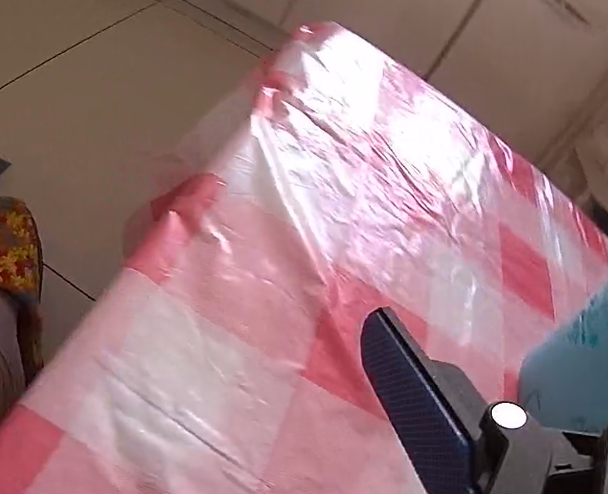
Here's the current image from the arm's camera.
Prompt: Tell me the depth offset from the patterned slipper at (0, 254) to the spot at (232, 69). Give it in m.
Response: by 0.600 metres

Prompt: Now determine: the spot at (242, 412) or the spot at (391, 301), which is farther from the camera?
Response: The spot at (391, 301), it's more distant.

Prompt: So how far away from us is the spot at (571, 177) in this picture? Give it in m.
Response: Around 0.976 metres.

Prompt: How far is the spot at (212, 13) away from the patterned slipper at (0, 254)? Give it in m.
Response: Approximately 0.919 metres.

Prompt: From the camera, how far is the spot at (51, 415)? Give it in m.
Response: Looks like 0.109 metres.

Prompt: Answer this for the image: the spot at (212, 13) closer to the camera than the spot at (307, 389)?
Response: no

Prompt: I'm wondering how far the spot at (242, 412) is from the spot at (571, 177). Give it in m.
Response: Roughly 1.065 metres in a straight line.

